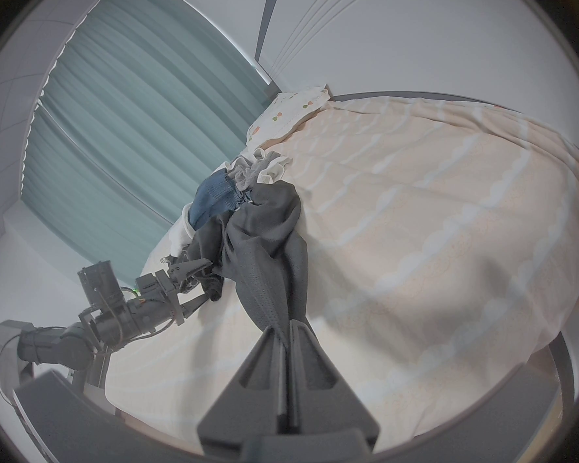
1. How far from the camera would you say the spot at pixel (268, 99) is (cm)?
approximately 126.7cm
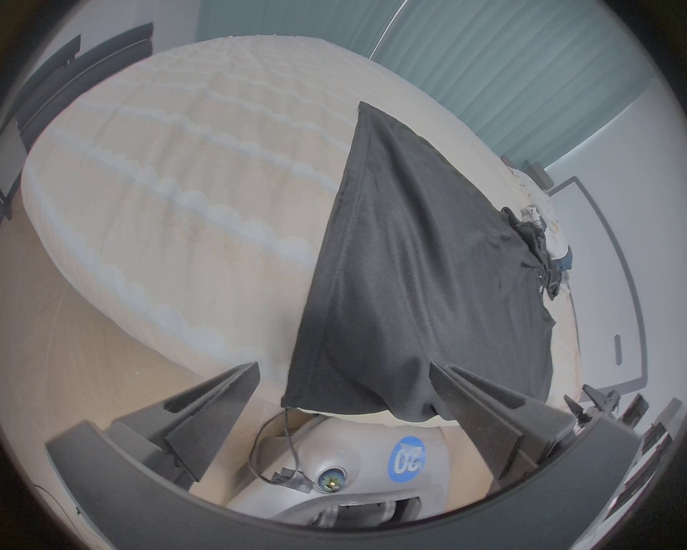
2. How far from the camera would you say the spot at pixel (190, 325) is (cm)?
approximately 8.6cm
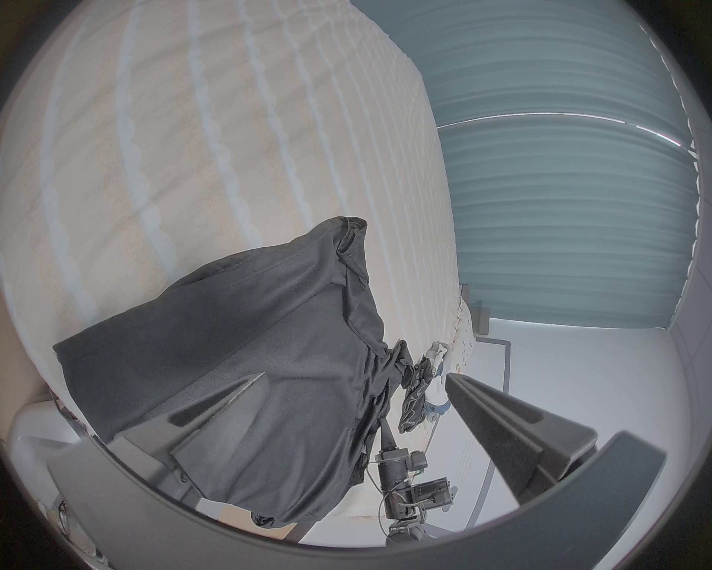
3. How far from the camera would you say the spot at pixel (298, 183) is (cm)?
approximately 20.6cm
